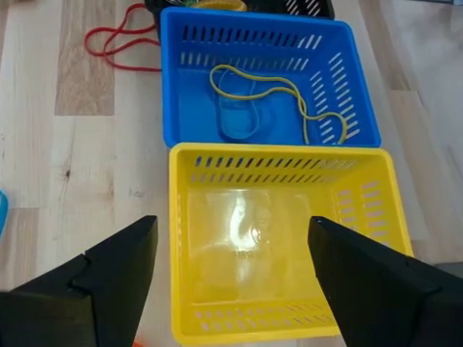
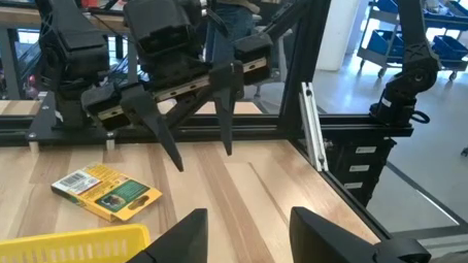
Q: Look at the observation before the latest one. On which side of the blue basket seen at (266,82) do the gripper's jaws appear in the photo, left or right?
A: Left
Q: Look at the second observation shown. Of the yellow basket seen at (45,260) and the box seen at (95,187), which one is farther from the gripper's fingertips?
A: The box
